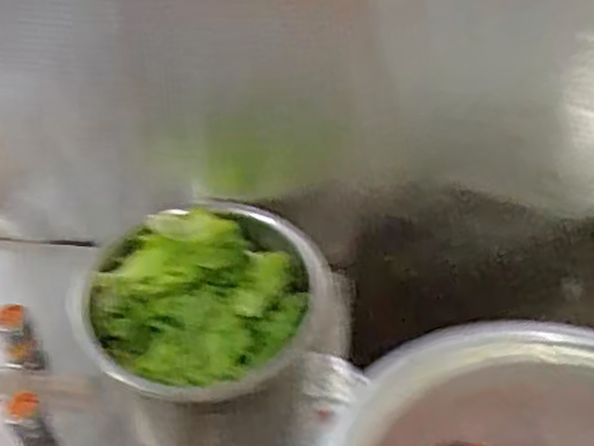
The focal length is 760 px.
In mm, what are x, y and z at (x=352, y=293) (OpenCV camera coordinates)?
(71, 92, 1017)

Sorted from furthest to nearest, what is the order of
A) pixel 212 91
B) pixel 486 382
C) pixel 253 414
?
pixel 212 91 → pixel 253 414 → pixel 486 382

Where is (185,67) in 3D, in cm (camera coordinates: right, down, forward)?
(-13.4, -18.6, 89.9)

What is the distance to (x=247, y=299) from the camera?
0.846 m

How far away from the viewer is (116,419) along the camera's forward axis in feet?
2.608

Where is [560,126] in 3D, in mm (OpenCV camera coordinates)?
(260, -97, 798)

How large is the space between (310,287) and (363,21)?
1.176 ft

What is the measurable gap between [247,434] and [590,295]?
44.2cm

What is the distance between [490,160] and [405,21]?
8.21 inches

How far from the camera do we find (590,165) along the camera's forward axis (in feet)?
2.702

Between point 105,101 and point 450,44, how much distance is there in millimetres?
426

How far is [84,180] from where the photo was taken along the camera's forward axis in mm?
992

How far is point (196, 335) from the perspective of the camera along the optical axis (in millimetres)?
832

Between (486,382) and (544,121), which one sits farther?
(544,121)

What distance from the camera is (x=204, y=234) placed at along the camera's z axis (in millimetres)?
897

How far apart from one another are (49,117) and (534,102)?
56.7 centimetres

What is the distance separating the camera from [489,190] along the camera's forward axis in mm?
878

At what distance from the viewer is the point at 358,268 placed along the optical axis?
0.992 m

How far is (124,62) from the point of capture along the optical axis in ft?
2.892

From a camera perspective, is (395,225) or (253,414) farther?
(395,225)

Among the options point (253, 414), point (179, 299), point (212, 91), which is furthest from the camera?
point (212, 91)

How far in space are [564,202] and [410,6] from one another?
28.3 cm
